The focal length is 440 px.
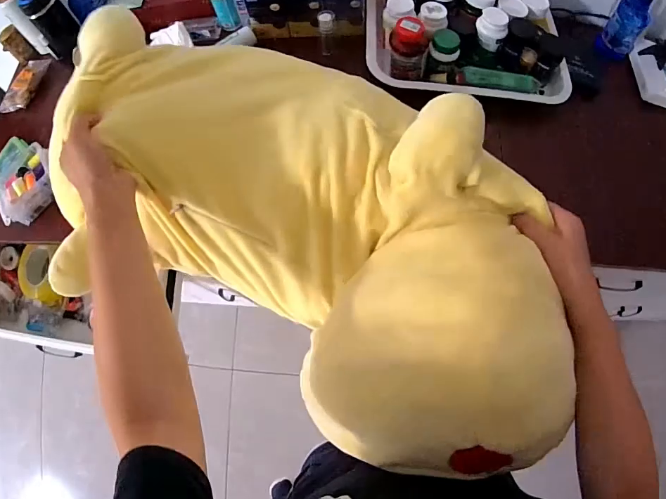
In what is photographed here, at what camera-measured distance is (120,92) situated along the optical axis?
0.363 metres

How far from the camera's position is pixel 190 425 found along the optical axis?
0.321 metres

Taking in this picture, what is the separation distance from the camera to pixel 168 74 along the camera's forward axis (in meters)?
0.389

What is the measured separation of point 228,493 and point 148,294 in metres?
1.190

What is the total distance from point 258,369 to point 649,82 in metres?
1.304

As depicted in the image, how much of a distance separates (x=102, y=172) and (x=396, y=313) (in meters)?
0.283

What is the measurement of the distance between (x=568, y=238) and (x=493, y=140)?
296mm

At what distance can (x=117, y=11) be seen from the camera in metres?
0.388

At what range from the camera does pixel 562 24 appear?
635mm

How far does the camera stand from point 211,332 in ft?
4.313

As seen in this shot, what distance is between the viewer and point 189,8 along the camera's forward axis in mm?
688

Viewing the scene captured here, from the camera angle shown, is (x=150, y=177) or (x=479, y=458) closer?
(x=479, y=458)

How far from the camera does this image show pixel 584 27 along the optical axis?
648mm

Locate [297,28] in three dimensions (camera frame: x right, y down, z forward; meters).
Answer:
(-0.057, -0.379, 0.672)

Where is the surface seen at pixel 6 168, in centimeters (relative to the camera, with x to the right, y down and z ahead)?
(-59.7, -16.1, 62.4)

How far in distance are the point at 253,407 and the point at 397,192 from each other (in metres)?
1.139

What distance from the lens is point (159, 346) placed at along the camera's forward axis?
327 millimetres

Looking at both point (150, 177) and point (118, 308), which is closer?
point (118, 308)

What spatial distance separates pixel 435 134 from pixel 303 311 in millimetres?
238

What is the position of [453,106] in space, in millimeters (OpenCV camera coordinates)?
(105, -124, 352)
